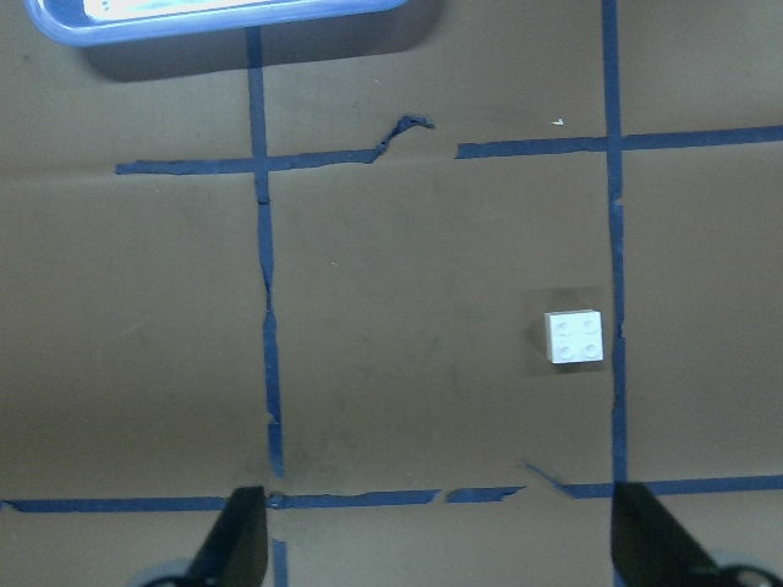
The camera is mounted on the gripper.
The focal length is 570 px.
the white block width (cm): 3.4
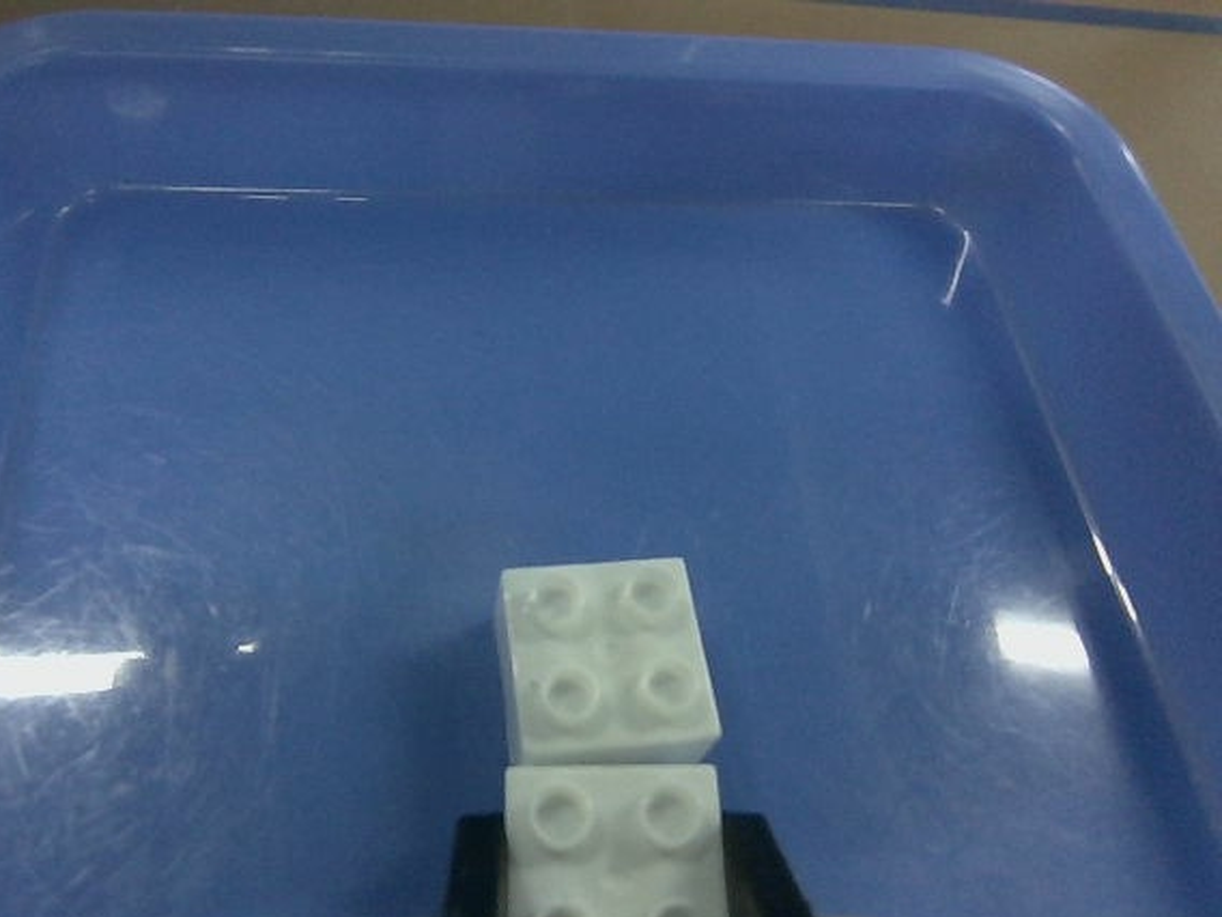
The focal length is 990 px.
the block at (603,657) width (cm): 3.3
